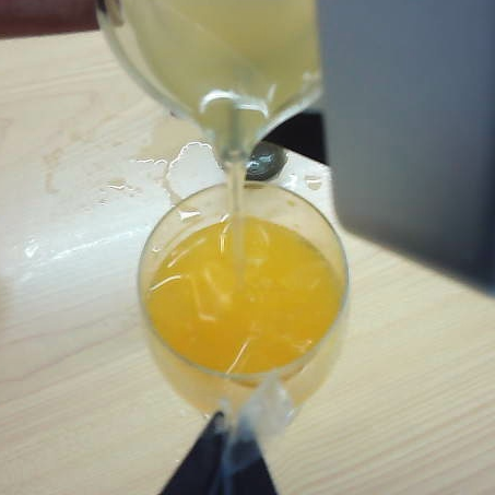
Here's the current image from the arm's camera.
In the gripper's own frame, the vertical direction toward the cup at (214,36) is up.
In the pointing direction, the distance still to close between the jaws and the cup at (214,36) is 2.7 in.
